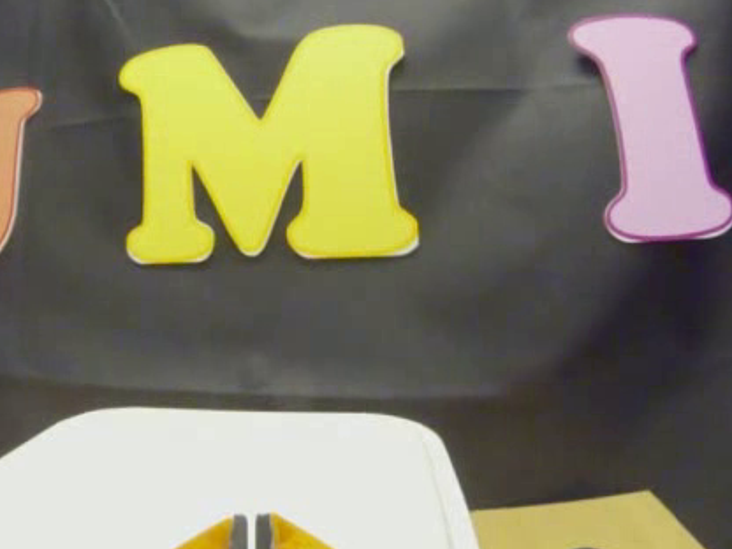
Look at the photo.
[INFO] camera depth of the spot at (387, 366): 637 millimeters
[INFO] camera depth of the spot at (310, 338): 650 millimeters
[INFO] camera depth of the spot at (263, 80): 627 millimeters
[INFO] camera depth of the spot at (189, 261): 654 millimeters
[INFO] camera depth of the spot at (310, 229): 641 millimeters
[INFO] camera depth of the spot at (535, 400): 624 millimeters
